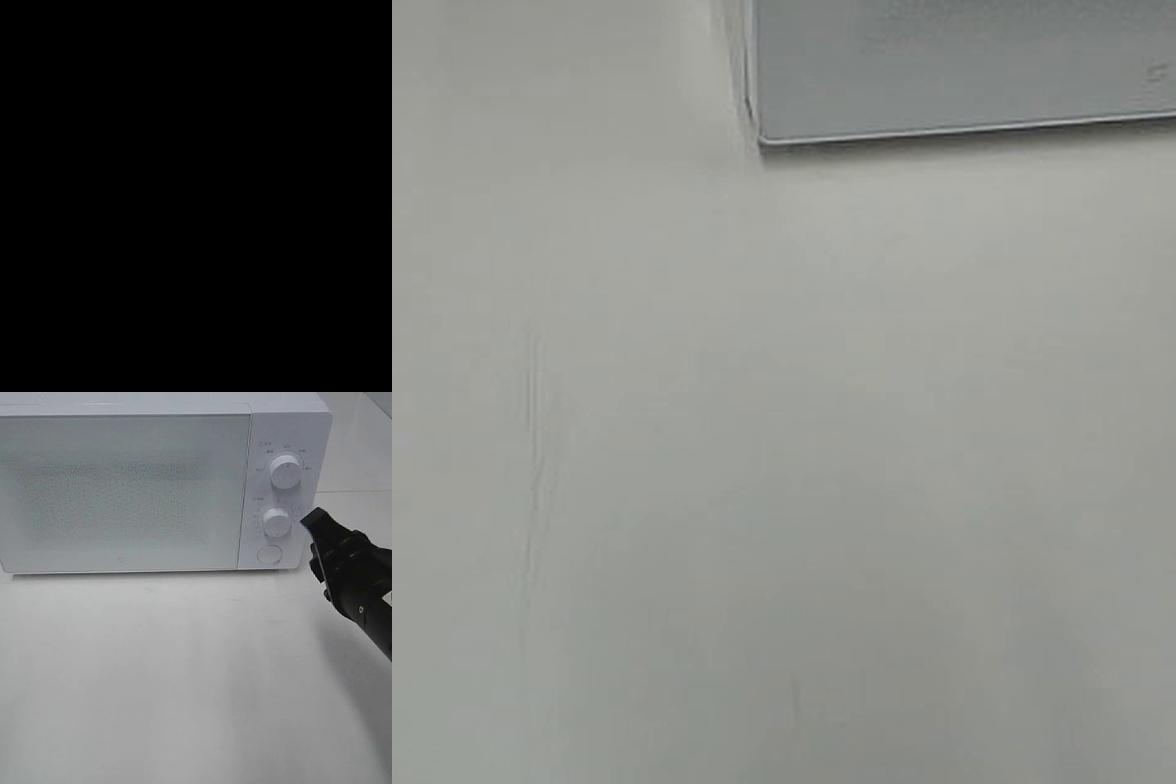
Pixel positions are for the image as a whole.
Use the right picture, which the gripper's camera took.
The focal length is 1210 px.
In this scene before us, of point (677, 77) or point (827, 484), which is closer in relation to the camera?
point (827, 484)

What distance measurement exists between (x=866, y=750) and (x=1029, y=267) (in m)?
0.219

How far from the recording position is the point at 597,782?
374 mm

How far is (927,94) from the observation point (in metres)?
0.515

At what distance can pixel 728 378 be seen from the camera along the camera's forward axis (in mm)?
468

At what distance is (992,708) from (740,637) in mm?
84

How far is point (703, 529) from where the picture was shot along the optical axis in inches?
16.81

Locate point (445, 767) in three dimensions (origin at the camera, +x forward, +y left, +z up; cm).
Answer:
(37.7, 10.1, -11.2)

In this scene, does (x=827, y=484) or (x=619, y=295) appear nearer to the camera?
(x=827, y=484)

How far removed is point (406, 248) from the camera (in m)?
0.513

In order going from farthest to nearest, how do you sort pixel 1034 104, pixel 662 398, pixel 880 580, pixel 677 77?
pixel 677 77 > pixel 1034 104 > pixel 662 398 > pixel 880 580

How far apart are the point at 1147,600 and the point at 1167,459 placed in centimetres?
6.0

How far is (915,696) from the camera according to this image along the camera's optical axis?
0.389 metres

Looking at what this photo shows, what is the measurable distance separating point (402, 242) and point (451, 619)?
0.180 meters

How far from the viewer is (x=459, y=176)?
53.9 cm

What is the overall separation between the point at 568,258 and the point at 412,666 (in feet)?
0.599

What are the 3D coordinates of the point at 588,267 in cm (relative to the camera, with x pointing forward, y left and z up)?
(50.5, 8.1, 5.2)

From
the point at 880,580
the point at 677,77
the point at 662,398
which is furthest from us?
the point at 677,77

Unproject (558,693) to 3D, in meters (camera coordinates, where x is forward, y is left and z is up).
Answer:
(0.391, 0.070, -0.094)

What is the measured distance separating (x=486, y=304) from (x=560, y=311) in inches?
1.18

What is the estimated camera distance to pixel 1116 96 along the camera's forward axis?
529 mm

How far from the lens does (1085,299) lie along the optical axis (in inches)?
19.35

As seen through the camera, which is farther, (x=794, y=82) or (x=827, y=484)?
(x=794, y=82)
